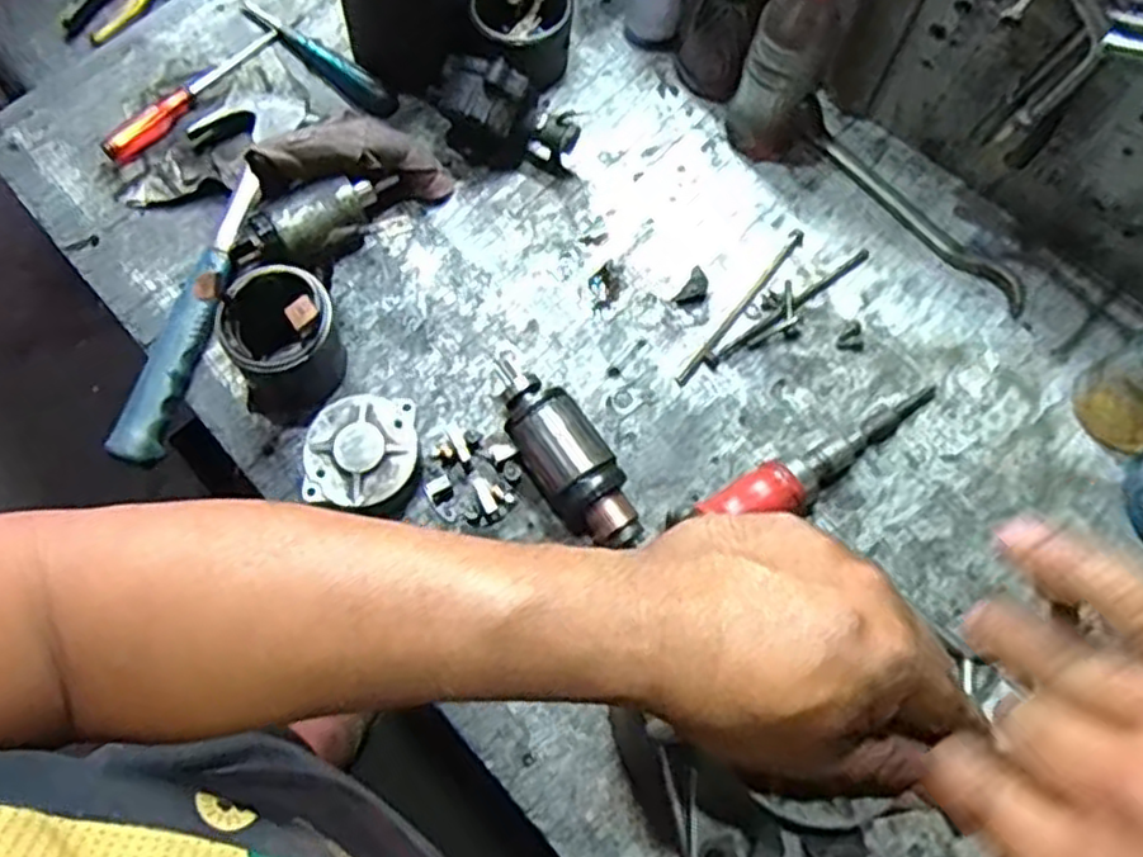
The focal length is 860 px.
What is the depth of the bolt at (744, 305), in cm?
66.5
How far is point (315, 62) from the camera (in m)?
0.776
